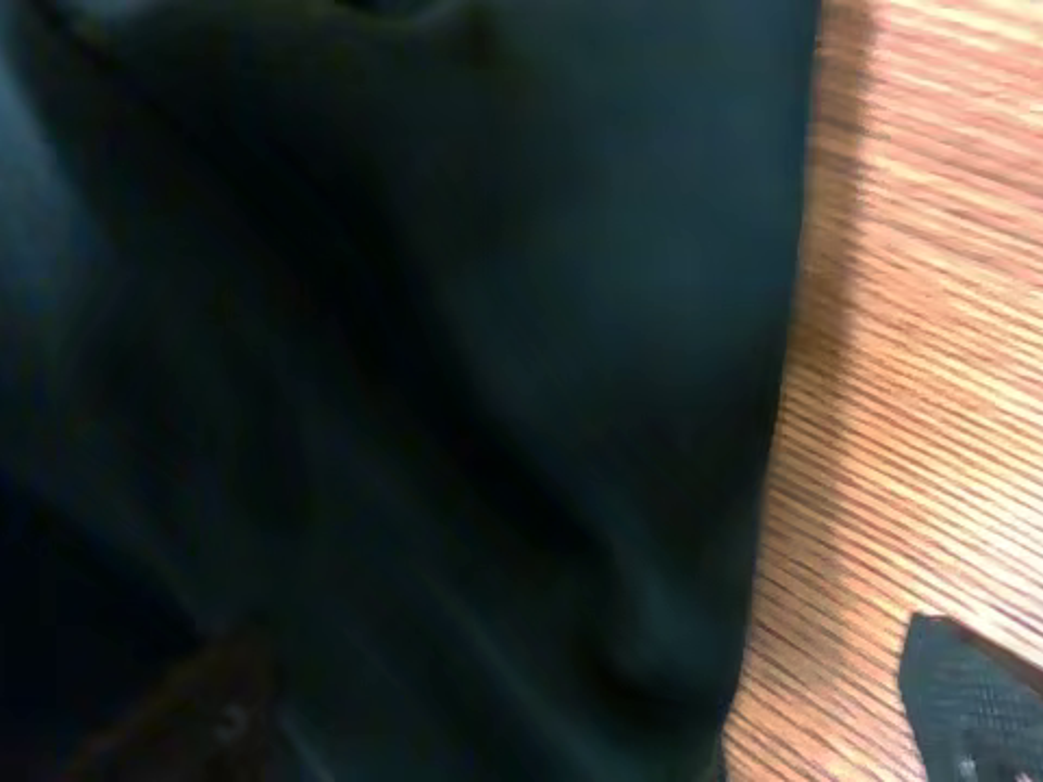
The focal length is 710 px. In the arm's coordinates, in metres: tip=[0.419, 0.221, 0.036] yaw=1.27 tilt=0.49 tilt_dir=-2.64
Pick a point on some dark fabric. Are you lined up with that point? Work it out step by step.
Dark fabric: pixel (359, 248)
Going straight down, the gripper lands at: (691, 546)
Gap right in the image ≈ -0.075 m
Gap up in the image ≈ 0.059 m
Image right, in the arm's axes = (cos(yaw), sin(yaw)) = (cos(1.27), sin(1.27)) = (0.296, 0.955)
Image up, in the arm's axes = (-sin(yaw), cos(yaw)) = (-0.955, 0.296)
Move = gap right × image right + gap up × image up = -0.075 × (0.296, 0.955) + 0.059 × (-0.955, 0.296) = (-0.079, -0.054) m
New position = tip + move = (0.419, 0.221) + (-0.079, -0.054) = (0.340, 0.167) m
Length of the move = √((-0.079)² + (-0.054)²) = 0.096 m
Lined up (within 0.02 m)? 0.096 ≥ 0.02, so no
